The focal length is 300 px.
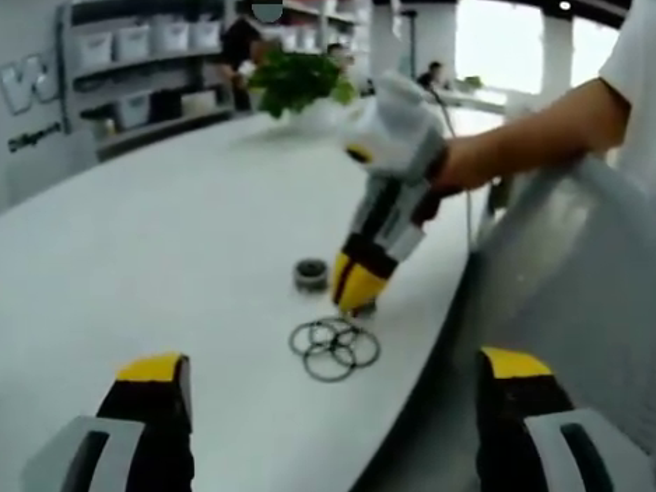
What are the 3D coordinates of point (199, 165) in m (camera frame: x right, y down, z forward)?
(-0.343, -0.208, 0.718)

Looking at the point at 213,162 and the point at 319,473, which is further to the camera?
the point at 213,162

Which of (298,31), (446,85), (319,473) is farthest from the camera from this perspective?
(446,85)

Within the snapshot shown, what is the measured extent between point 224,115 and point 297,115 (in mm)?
2130

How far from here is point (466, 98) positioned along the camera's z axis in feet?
8.712

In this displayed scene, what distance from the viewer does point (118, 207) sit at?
1.711 feet

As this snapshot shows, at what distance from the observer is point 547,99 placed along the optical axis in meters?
3.349

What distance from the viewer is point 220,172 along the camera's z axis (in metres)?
0.666

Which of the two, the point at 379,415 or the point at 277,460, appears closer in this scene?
the point at 277,460

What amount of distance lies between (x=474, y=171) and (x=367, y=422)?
0.757 feet

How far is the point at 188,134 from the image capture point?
1115 millimetres

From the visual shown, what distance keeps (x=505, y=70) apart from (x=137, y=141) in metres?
5.122

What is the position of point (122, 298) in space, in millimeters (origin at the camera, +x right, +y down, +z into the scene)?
(-251, 70, 300)

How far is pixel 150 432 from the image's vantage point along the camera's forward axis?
0.057 meters

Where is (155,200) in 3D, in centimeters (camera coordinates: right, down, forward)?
(-35.7, -8.8, 53.9)

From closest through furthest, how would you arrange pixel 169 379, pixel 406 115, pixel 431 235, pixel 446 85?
pixel 169 379, pixel 406 115, pixel 431 235, pixel 446 85

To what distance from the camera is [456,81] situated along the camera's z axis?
3482 millimetres

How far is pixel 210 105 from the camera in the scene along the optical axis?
2.367m

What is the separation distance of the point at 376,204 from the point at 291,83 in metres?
0.717

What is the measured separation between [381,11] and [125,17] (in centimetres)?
418.8

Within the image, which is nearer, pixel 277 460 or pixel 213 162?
pixel 277 460

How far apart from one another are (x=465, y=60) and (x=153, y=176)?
16.652ft

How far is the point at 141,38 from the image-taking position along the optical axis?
4.660ft
